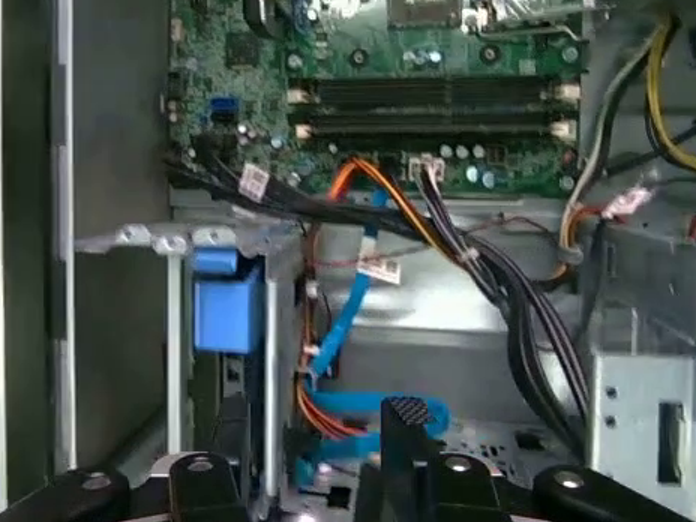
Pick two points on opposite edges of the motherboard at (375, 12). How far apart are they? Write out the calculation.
Physical size ~ 24.2 cm
Edge pixels: (173, 12), (585, 12)
Size in the image = 585 - 173 = 412 px
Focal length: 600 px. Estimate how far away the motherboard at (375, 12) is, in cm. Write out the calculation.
Depth = focal length * physical size / size in the image = 600 * 24.2 / 412 = 35.2 cm
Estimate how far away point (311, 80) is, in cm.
35.0
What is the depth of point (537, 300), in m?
0.276
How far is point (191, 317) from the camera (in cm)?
23.9
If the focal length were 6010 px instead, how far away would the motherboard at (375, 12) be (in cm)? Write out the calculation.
Depth = focal length * physical size / size in the image = 6010 * 24.2 / 412 = 353.0 cm
